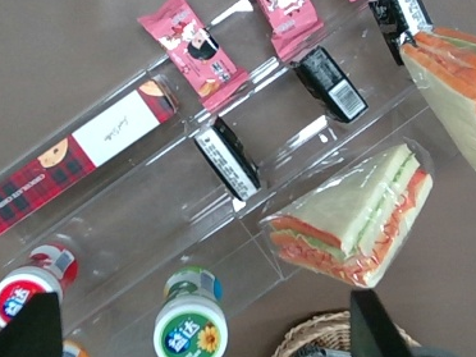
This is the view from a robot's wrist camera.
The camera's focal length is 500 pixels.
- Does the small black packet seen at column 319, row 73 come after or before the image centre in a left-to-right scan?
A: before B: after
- B
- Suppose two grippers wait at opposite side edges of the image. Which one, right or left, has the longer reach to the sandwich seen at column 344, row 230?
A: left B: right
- A
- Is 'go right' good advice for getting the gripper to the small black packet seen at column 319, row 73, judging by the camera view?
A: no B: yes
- B
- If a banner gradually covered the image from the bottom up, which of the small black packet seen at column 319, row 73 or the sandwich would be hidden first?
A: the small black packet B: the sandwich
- B
